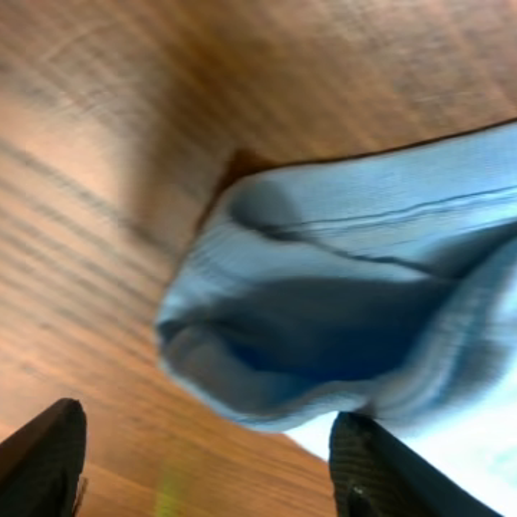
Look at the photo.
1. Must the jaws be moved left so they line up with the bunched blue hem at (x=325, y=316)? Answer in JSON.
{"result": false}
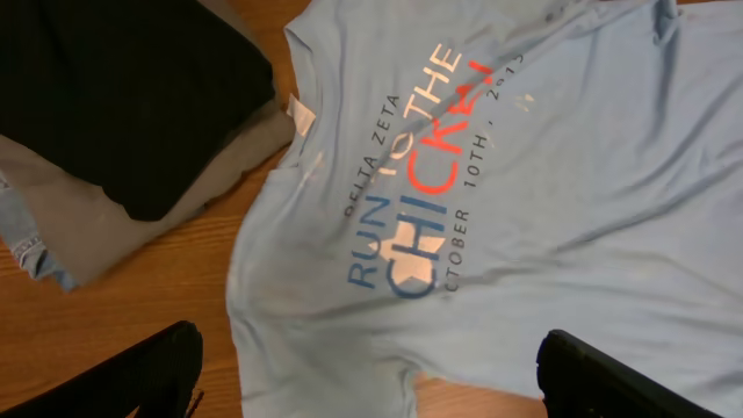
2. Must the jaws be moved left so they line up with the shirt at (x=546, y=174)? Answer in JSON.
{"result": false}
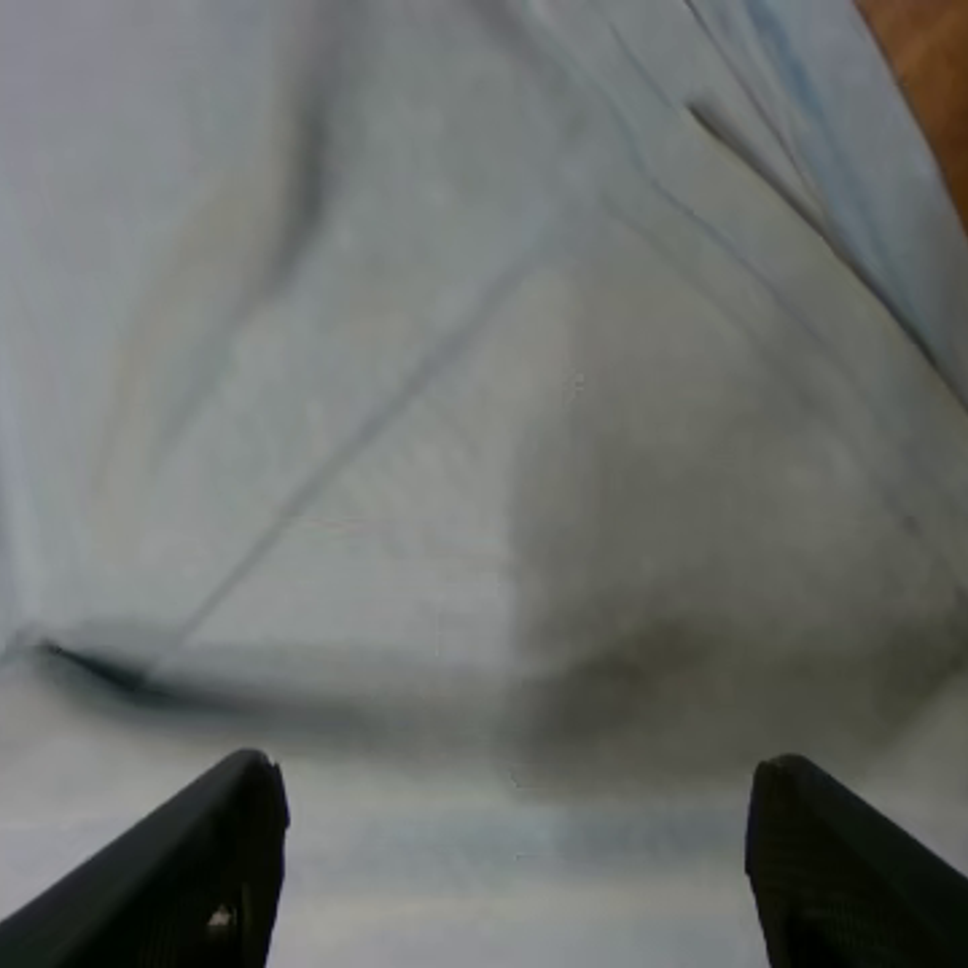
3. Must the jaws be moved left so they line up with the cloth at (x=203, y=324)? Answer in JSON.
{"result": true}
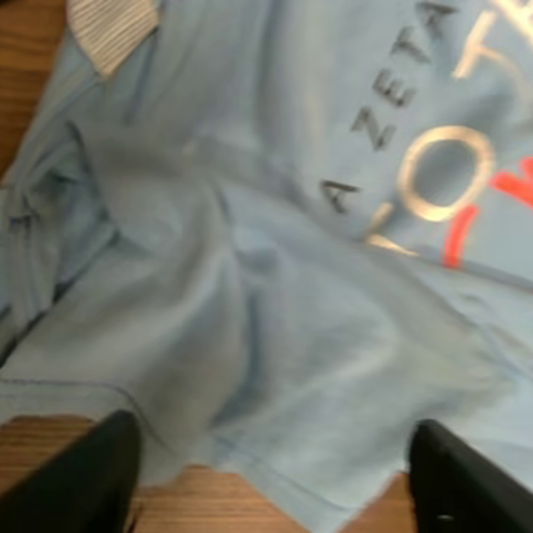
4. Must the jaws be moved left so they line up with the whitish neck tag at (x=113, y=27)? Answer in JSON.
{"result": true}
